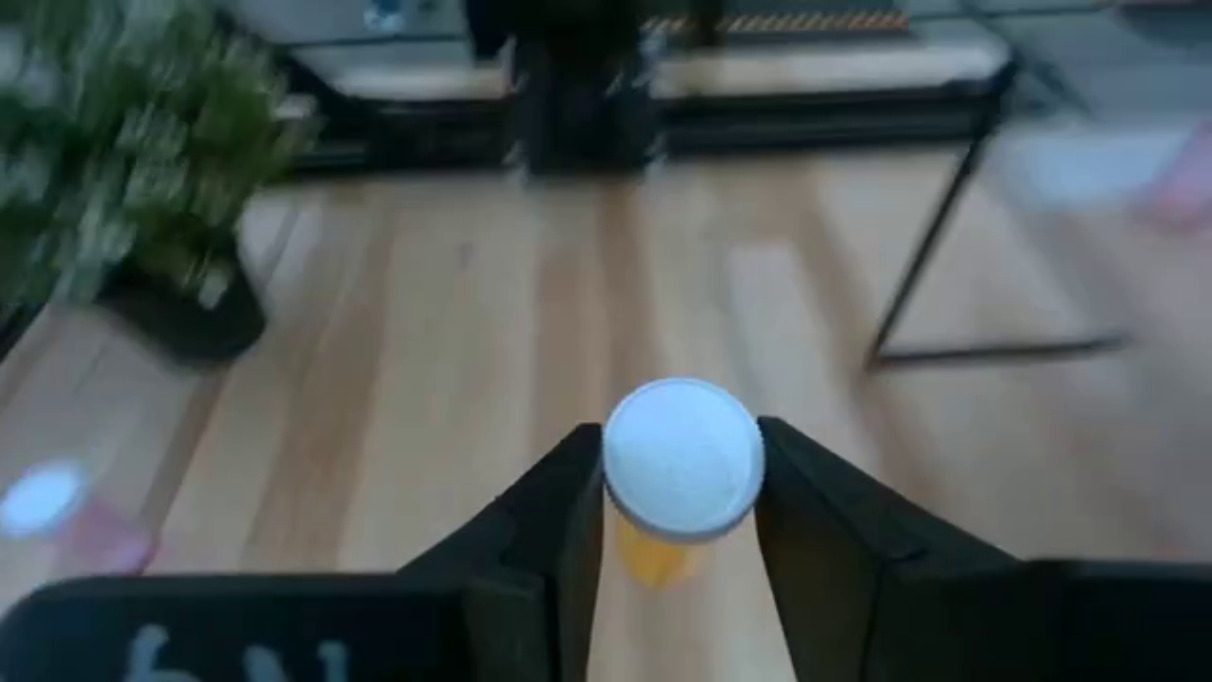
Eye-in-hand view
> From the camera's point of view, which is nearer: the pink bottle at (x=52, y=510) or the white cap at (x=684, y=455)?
The white cap
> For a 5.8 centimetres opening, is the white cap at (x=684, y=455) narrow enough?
Yes
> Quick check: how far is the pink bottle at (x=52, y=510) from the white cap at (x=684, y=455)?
27.8 centimetres
